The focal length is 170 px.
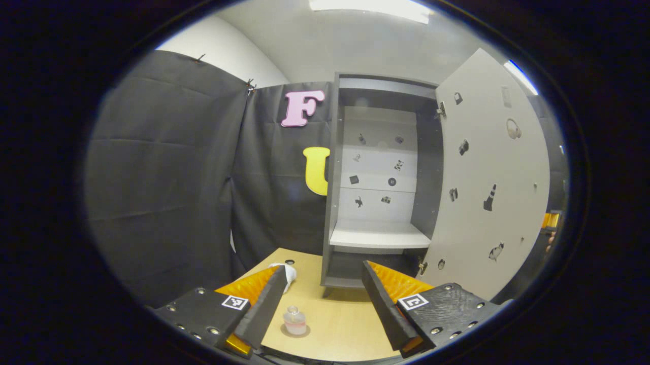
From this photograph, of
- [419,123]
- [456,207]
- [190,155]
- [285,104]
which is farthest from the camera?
[285,104]

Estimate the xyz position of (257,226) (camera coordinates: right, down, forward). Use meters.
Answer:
(-0.457, 0.326, 1.016)

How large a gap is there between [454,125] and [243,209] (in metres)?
1.215

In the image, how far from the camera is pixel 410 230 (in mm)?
582

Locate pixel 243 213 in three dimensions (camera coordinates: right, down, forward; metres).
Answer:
(-0.553, 0.224, 1.007)

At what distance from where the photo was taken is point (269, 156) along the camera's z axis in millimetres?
1001

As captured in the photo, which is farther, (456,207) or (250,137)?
(250,137)

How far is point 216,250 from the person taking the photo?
2.665ft

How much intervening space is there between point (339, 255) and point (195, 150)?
3.459 feet

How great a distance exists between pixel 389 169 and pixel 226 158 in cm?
100.3

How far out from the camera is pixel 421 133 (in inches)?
23.44

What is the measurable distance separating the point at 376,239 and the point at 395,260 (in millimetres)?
300

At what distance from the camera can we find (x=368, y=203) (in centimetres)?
73.8

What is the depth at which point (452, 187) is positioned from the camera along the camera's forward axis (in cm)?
34.9

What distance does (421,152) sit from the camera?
61.1 centimetres

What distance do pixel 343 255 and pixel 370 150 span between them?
1.959 ft

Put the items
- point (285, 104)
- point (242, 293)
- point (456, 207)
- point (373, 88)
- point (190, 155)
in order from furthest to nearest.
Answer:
point (285, 104), point (190, 155), point (373, 88), point (456, 207), point (242, 293)

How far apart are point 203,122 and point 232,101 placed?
1.125 ft

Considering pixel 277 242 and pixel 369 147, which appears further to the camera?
pixel 277 242

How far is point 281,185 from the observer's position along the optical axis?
0.985 meters

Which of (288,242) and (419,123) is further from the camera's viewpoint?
(288,242)

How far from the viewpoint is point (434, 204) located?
464mm

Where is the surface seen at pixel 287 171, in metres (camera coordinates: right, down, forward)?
(-0.226, -0.099, 0.981)
